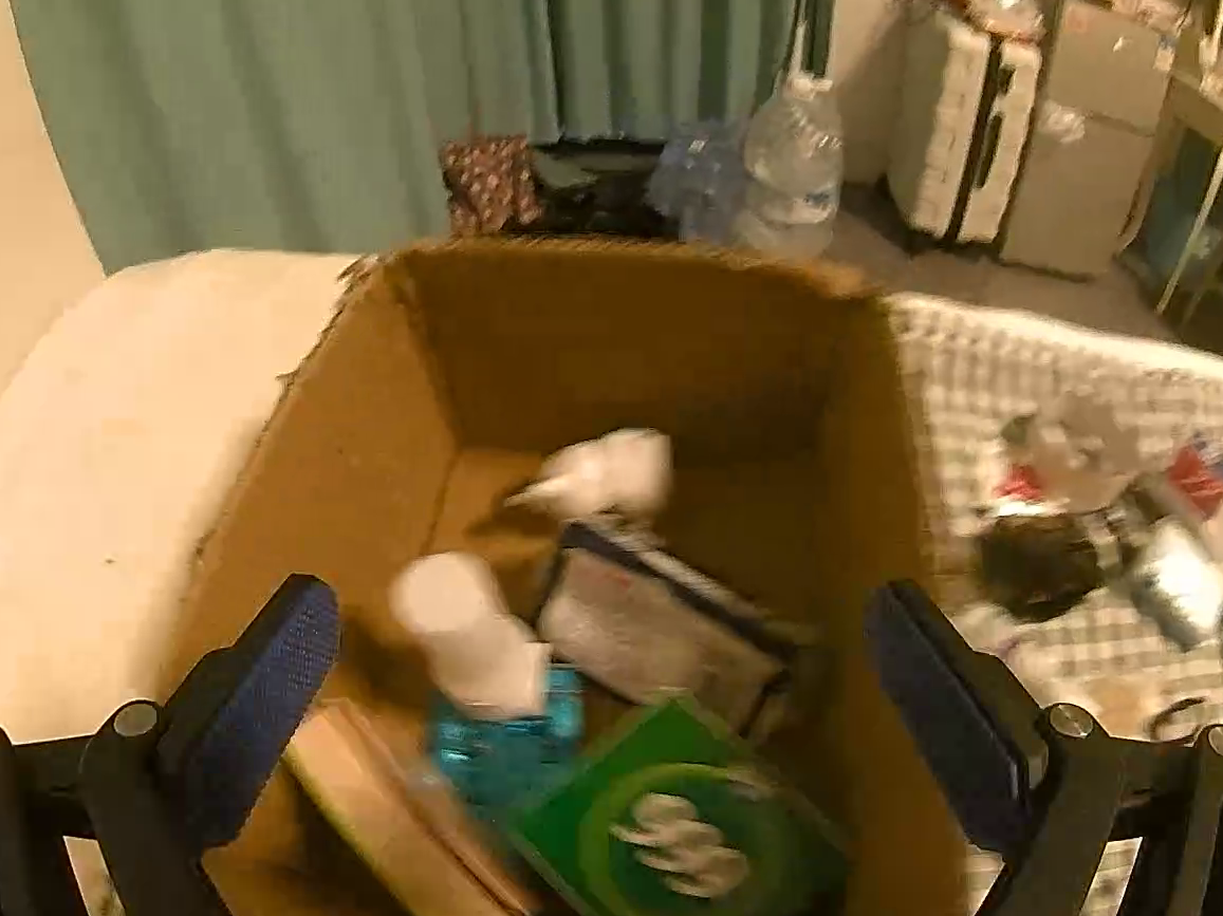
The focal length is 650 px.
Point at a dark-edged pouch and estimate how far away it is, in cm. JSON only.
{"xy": [659, 627], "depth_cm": 26.1}
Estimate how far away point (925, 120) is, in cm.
137.2
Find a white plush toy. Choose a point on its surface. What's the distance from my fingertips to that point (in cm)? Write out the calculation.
Where the fingertips would meet: at (599, 567), depth ≈ 13.1 cm
White plush toy: at (616, 468), depth ≈ 30.6 cm
Forward = object depth - fingertip depth = 30.6 - 13.1 = 17.5 cm
Right of the fingertips ≈ 0.8 cm
Down from the fingertips ≈ -0.1 cm
Total distance = √(forward² + right² + down²) = √(17.5² + 0.8² + (-0.1)²) = 17.5 cm
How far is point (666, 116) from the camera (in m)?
1.917
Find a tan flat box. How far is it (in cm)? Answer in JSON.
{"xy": [405, 827], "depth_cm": 17.2}
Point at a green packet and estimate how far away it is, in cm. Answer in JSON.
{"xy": [680, 838], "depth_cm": 16.6}
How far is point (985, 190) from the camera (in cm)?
139.3
